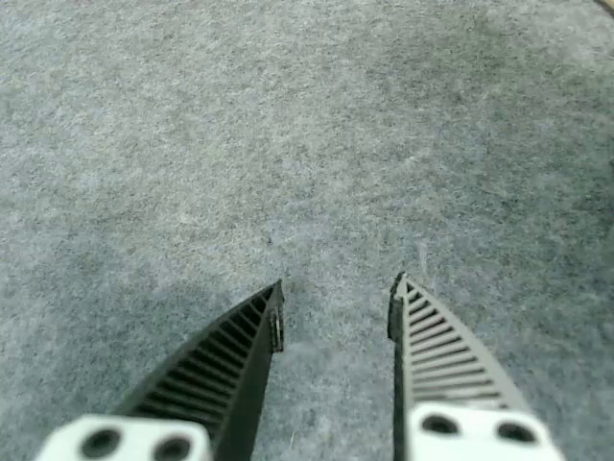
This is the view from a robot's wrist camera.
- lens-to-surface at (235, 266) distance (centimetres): 18.9
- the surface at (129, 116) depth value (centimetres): 24.4
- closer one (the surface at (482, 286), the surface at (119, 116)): surface at (482, 286)
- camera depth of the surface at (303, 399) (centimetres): 15.9
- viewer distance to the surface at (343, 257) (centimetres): 18.4
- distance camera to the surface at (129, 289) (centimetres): 19.2
